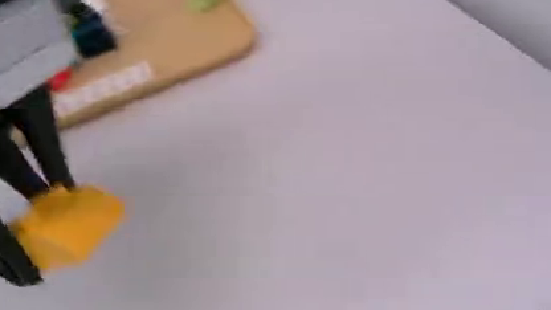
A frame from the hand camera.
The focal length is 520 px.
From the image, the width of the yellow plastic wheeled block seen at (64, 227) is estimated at 0.039 m.
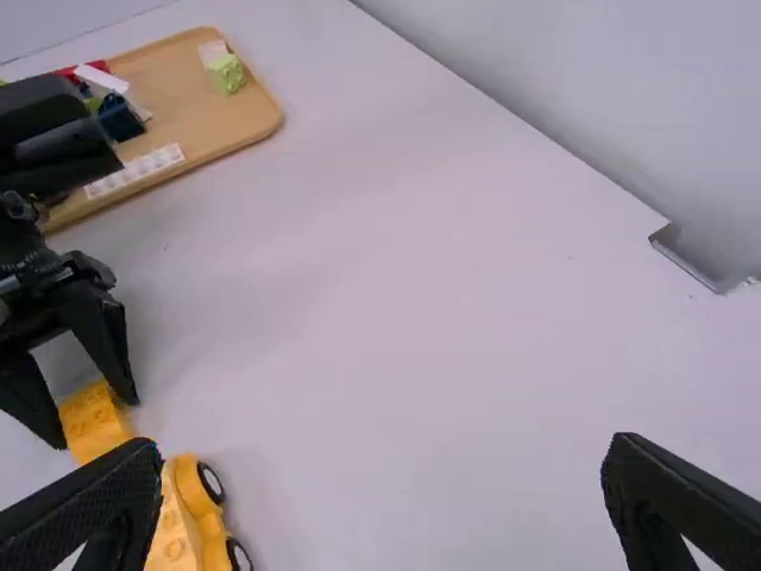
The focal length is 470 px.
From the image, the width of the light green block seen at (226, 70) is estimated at 0.037 m.
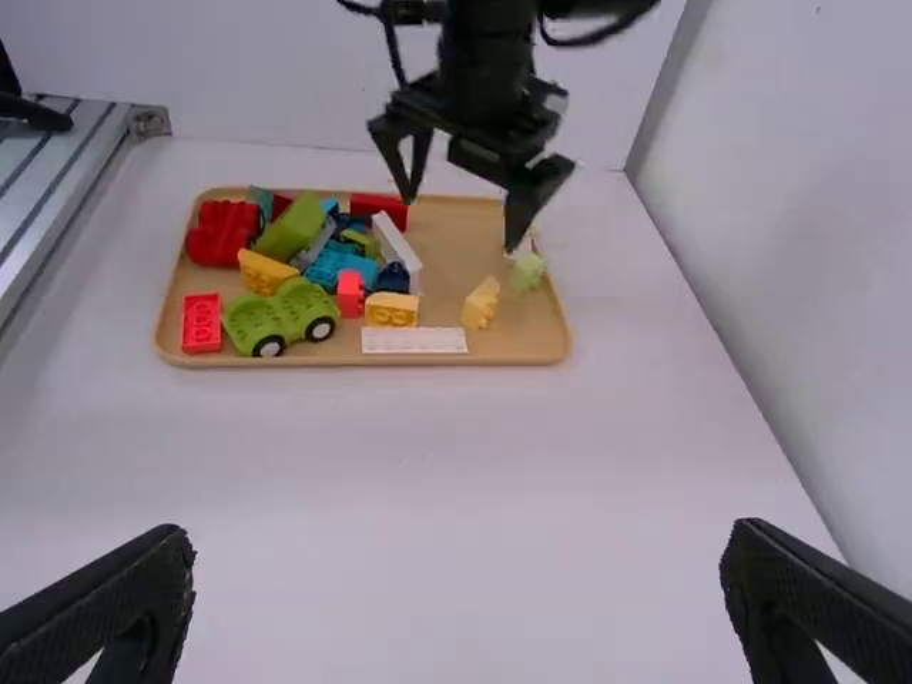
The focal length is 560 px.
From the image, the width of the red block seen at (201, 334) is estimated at 0.033 m.
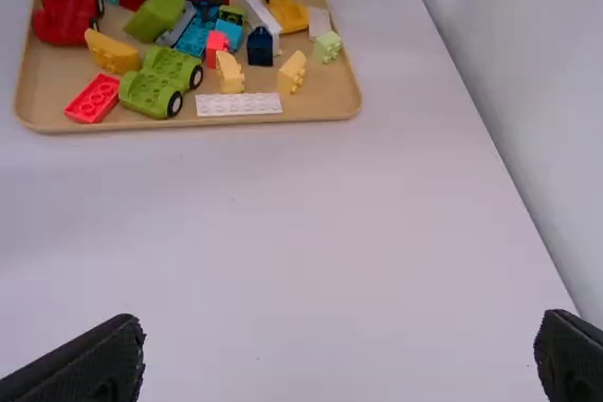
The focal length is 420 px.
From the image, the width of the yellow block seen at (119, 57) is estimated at 0.034 m.
